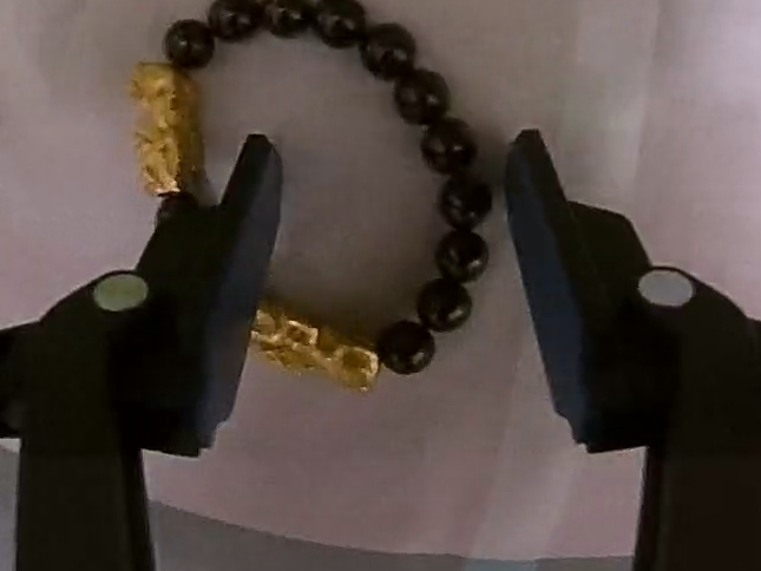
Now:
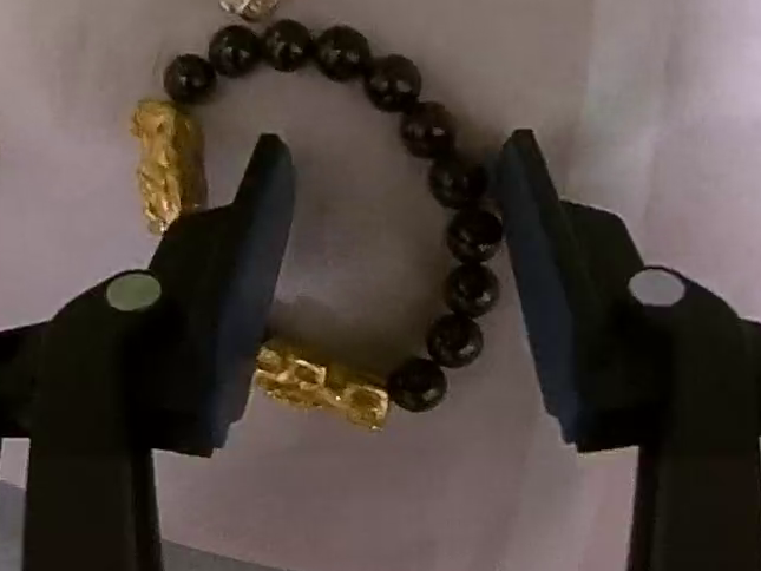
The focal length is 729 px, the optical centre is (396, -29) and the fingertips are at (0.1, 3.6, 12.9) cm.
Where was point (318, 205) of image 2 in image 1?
[312, 166]
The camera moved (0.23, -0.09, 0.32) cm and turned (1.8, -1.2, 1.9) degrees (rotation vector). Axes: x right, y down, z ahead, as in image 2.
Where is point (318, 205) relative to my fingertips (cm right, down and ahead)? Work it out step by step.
Same point in image 1: (312, 166)
Lens distortion: small
Corrected for the turn = (312, 166) rotated by (-1.8, 1.2, -1.9) degrees = (334, 193)
Parallax in x = 334 - 318 = 16 px
Pixels from centre = 334 - 396 = -62 px
Depth = (focal length · move right - pixels from centre · move ahead) / parallax = (729 · 0.23 - (-62) · 0.32) / 16 = (167.67 - (-19.84)) / 16 = 187.51 / 16 = 11.7 cm
Right of the camera ≈ -1.3 cm
Down from the camera ≈ 4.0 cm
From the fingertips = (right, down, depth) - fingertips = (-1.3, 4.0, 11.7) - (0.1, 3.6, 12.9) = (-1.4, 0.4, -1.2) cm
If I closed now, would that point be between the fingertips? yes
